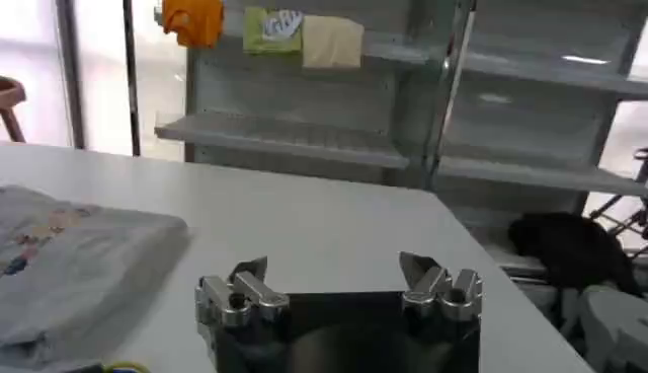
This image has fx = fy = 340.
The distance from the camera to the spot at pixel (255, 116) comes out to 152.0cm.
The estimated depth of the spot at pixel (534, 341) from the camera is 31.2cm.
Given the spot at pixel (219, 82) and the folded clothes seen at (70, 264), the farther one from the lens is the spot at pixel (219, 82).
The estimated distance from the spot at pixel (82, 191) to the folded clothes seen at (70, 264) is 21.4cm.
From where the picture was taken, the spot at pixel (431, 155) is about 109.3cm away.
